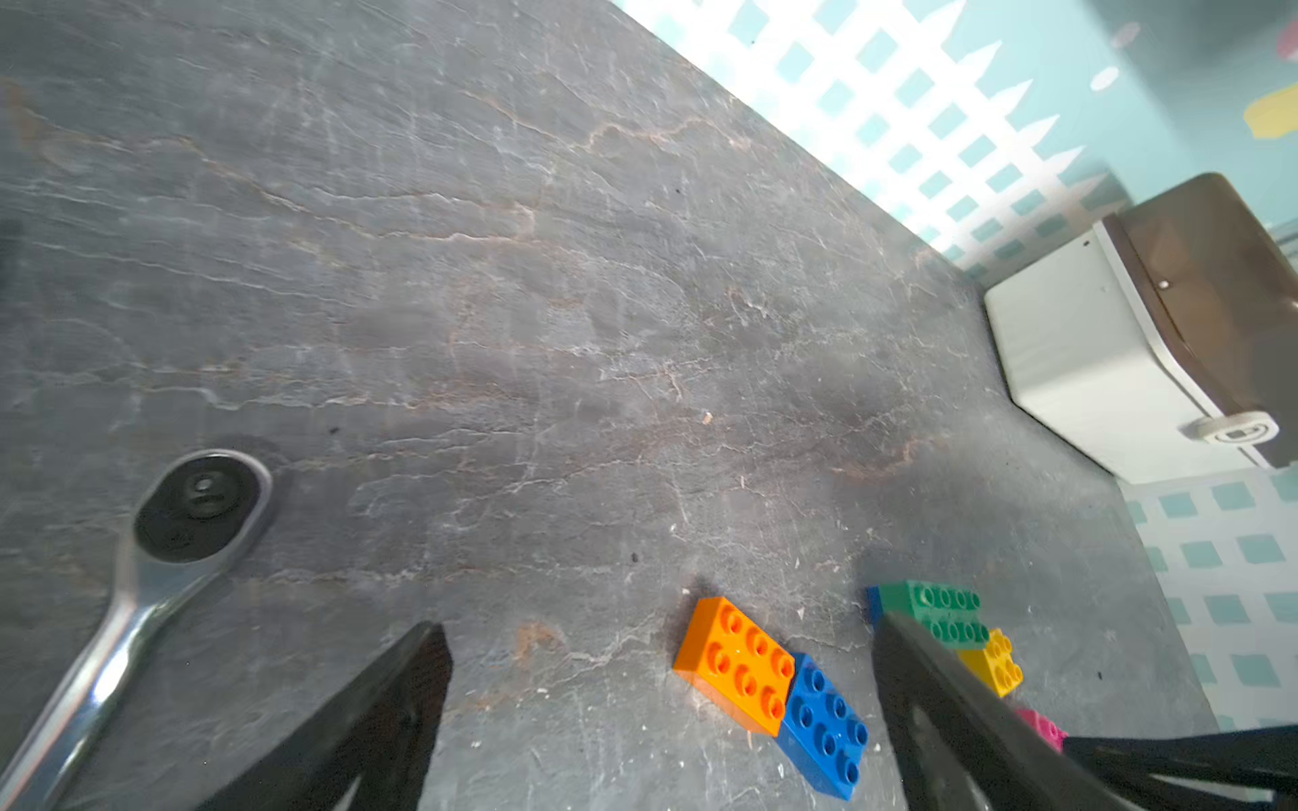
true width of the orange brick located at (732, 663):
0.035 m
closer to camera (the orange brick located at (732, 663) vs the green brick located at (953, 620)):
The orange brick
